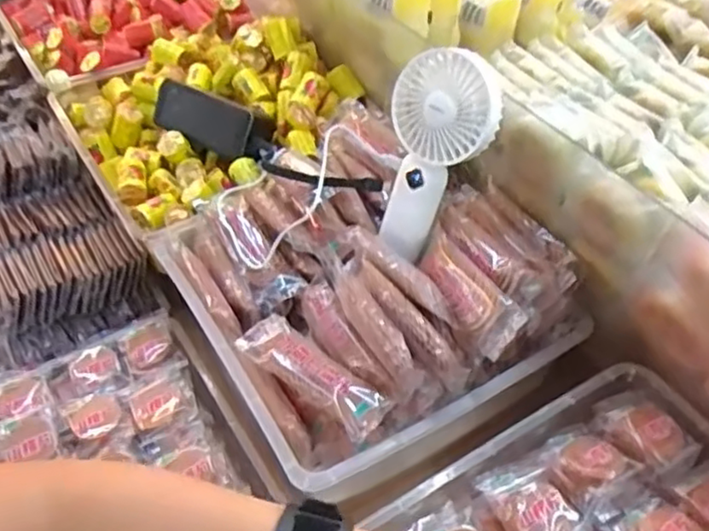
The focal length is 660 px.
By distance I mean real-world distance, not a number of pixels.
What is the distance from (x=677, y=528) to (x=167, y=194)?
0.54m

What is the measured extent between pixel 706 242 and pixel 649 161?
10.1 centimetres

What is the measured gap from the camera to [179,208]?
65.2 cm

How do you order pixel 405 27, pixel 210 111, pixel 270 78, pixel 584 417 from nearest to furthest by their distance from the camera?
pixel 584 417 → pixel 405 27 → pixel 210 111 → pixel 270 78

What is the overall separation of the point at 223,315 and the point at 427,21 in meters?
0.33

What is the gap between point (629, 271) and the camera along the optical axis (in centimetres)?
51.3

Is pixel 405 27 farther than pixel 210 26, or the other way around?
pixel 210 26

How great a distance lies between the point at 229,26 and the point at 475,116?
47.5 centimetres

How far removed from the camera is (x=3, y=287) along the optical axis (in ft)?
2.12

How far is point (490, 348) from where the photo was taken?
49.7 centimetres

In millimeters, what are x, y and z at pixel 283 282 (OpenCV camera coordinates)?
(-61, 15, 573)

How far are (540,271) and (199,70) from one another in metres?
0.47

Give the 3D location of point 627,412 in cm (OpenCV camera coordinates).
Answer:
(20.2, 10.9, 48.9)

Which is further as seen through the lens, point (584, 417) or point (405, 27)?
point (405, 27)

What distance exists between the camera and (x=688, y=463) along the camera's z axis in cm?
47.1

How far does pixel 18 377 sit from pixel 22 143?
276 millimetres

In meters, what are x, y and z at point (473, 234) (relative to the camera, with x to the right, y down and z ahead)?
(0.101, -0.026, 0.565)

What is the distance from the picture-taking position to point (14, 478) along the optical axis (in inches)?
11.47

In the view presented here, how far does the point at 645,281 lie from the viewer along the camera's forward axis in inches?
19.87

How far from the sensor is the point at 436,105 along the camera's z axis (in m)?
0.53

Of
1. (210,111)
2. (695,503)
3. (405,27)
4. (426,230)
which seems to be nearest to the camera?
(695,503)

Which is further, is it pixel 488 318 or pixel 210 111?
pixel 210 111

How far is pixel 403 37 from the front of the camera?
2.103 feet
